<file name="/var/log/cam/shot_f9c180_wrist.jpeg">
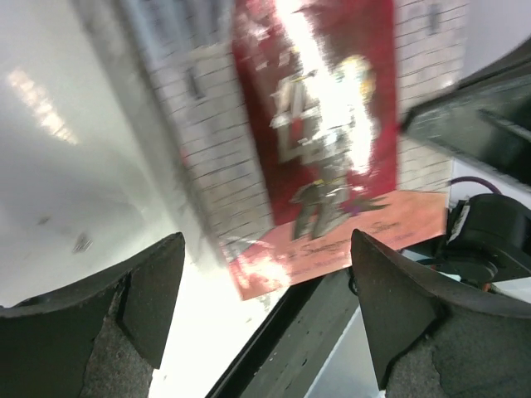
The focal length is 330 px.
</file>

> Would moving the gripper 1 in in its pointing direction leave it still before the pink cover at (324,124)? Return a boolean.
True
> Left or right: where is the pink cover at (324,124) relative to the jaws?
Right
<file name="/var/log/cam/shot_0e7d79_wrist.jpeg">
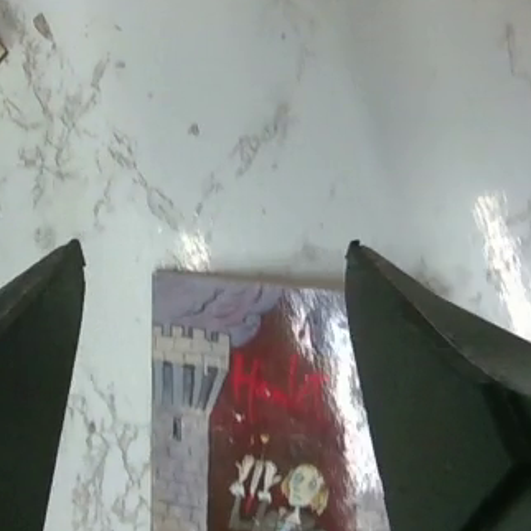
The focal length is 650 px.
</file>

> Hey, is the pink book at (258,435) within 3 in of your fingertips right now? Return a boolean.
False
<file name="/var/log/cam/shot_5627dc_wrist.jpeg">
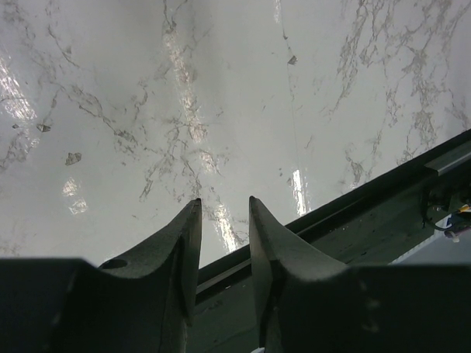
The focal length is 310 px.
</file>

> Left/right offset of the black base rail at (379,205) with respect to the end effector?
Right by 7.1 in
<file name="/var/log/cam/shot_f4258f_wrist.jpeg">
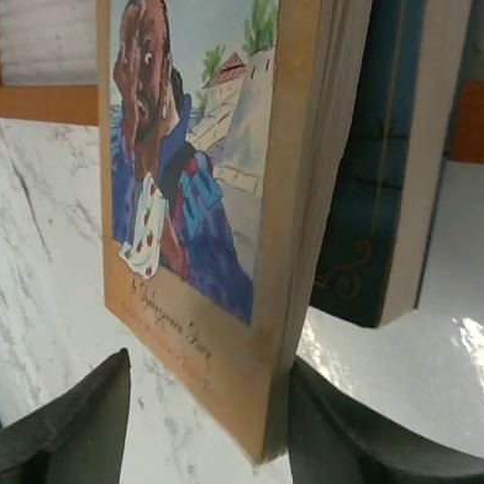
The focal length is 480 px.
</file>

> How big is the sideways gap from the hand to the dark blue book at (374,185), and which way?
Right by 1.6 in
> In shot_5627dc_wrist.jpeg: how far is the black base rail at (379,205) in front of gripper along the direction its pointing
4.4 in
